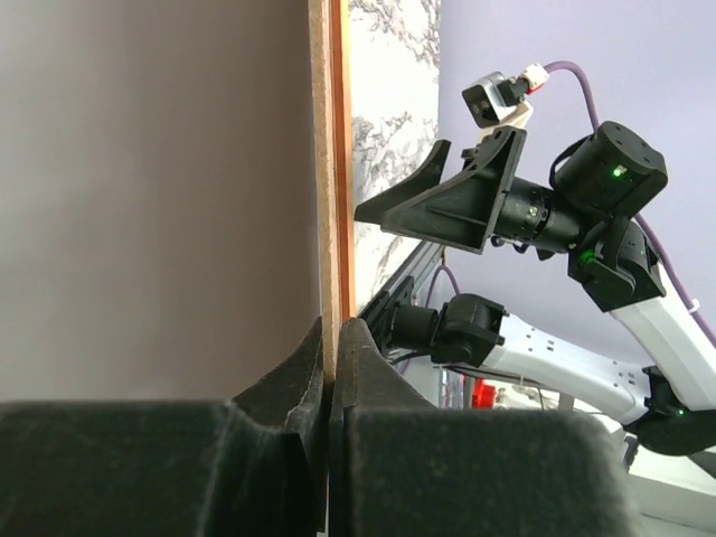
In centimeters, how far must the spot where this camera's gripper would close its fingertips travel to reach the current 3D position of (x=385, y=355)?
46.5

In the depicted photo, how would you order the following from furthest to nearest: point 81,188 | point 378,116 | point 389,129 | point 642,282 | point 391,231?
point 389,129 > point 378,116 > point 642,282 > point 391,231 > point 81,188

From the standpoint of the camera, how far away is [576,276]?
420 millimetres

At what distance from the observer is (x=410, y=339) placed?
1.906ft

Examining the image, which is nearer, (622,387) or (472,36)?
(622,387)

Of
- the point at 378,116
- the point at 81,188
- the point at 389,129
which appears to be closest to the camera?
the point at 81,188

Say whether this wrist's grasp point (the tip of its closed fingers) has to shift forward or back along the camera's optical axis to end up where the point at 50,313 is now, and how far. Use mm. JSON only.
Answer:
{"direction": "forward", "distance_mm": 40}

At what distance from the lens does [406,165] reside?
2.047ft

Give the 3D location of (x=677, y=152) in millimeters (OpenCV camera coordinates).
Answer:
(483, -185, 660)

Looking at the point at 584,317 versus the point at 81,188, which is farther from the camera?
the point at 584,317

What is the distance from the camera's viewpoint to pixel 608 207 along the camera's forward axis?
385mm

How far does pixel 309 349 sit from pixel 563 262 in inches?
31.42

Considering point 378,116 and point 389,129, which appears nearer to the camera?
point 378,116

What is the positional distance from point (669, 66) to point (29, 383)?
0.809 meters

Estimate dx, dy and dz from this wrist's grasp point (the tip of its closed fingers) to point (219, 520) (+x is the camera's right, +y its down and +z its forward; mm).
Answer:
(-4, 0, -116)

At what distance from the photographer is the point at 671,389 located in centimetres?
50.0

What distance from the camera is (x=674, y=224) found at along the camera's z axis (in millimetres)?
701

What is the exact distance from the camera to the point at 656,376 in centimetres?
52.8

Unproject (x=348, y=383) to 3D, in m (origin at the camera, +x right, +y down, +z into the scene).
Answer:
(-0.003, 0.022, 0.089)

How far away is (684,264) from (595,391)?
1.182ft

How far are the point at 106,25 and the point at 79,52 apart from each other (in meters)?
0.020

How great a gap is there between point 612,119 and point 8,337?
2.550ft

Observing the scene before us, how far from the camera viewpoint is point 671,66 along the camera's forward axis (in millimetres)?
622

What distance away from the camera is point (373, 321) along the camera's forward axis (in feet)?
1.788

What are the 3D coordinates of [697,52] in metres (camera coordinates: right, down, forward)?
(0.470, -0.310, 0.606)

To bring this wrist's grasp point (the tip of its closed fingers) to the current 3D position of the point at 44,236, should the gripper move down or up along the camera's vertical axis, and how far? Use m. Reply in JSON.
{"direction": "up", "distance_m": 0.034}

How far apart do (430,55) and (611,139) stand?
39.4 cm
